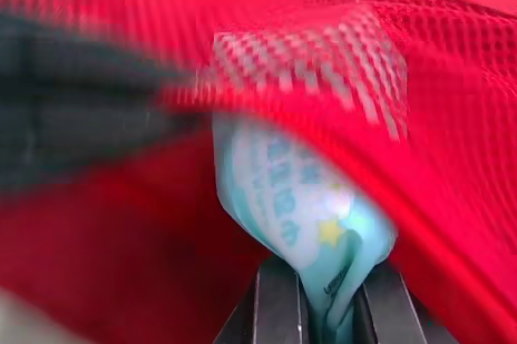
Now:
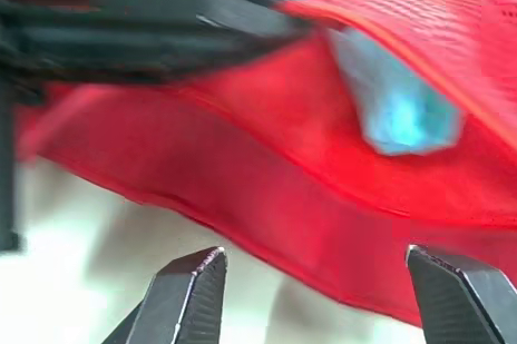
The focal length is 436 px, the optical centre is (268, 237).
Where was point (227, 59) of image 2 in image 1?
moved
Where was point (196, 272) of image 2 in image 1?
on the gripper
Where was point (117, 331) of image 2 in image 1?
on the gripper
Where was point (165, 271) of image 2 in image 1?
on the gripper
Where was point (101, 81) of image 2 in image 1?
moved
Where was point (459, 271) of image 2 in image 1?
on the gripper
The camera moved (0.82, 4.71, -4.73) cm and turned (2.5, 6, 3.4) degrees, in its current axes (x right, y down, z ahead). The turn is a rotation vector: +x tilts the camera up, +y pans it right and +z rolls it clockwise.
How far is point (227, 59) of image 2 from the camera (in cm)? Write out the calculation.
Match in image 1: it moved, so can't triangulate
Depth by eye: about 10.5 cm
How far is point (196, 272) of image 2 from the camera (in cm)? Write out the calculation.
Match in image 1: it moves with the camera, so can't triangulate
Depth by eye: about 7.6 cm
